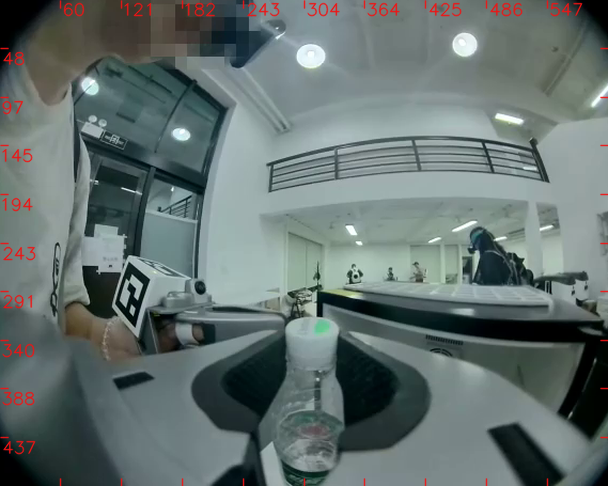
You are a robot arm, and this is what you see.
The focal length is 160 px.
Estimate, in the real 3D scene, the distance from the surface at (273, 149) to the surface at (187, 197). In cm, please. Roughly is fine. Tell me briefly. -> About 258 centimeters, straight-line.
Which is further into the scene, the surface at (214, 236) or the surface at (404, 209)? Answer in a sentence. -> The surface at (404, 209) lies farther out.
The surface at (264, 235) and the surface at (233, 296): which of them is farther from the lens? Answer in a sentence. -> It's the surface at (264, 235).
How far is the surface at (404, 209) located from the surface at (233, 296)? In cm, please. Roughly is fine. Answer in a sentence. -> My estimate is 383 centimeters.
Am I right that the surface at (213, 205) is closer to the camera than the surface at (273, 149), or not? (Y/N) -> Y
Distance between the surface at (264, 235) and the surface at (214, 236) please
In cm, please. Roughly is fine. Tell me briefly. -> Looks like 133 centimeters.
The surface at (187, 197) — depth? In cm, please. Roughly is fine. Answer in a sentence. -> I'd say 241 centimeters.
